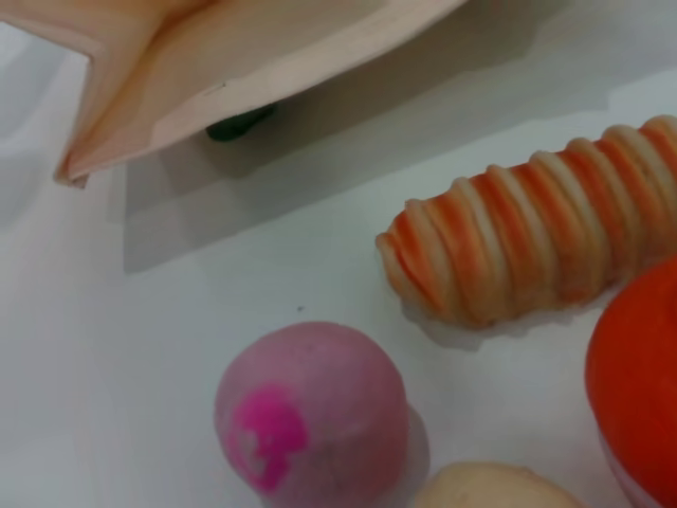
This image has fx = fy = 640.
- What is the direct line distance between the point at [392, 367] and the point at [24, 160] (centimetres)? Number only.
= 30.6
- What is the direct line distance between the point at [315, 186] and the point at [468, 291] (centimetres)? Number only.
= 11.9
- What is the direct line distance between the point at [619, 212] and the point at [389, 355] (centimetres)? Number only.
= 9.6
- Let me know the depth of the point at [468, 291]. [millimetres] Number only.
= 224
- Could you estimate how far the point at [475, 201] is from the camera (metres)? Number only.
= 0.232
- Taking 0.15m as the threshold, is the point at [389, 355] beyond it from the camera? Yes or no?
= yes
